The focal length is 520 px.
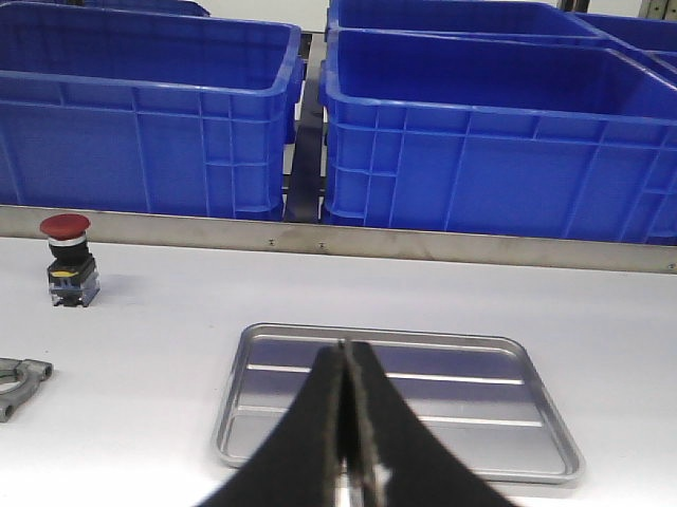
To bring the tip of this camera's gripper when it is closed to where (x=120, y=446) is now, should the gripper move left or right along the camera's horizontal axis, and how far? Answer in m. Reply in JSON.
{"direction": "left", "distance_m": 0.139}

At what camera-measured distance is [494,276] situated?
22.55 inches

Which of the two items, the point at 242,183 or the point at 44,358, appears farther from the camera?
the point at 242,183

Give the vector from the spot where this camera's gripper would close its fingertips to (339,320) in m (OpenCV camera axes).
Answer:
(0.001, 0.041, 0.361)

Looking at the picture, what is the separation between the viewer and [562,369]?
436 millimetres

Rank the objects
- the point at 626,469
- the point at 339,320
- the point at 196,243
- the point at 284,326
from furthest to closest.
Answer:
the point at 196,243 → the point at 339,320 → the point at 284,326 → the point at 626,469

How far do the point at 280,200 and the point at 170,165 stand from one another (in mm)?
128

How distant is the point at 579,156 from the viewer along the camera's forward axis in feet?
1.77

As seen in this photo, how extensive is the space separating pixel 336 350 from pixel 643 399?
396 millimetres

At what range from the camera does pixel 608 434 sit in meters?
0.37

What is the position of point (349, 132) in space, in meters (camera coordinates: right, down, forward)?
(0.015, -0.111, 0.531)

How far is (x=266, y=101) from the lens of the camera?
510 millimetres

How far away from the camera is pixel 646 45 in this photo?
1.02 m

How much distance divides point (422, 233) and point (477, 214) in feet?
0.21

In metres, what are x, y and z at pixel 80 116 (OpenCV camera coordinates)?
(-0.252, -0.124, 0.521)

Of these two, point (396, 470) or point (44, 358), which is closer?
point (396, 470)

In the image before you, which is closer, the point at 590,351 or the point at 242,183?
the point at 590,351

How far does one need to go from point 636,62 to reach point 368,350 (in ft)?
2.55

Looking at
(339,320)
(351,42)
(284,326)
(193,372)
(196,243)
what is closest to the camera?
(193,372)

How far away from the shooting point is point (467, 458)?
13.34 inches

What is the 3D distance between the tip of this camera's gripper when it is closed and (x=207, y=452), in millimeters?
253

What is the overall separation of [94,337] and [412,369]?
26.0 centimetres

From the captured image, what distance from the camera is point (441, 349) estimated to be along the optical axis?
0.44 m

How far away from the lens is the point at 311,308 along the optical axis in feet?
1.61

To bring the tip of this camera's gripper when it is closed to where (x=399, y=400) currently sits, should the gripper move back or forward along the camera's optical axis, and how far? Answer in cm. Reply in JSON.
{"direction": "back", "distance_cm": 2.8}

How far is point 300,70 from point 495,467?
498 millimetres

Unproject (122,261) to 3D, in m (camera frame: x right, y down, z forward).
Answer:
(-0.222, 0.021, 0.547)
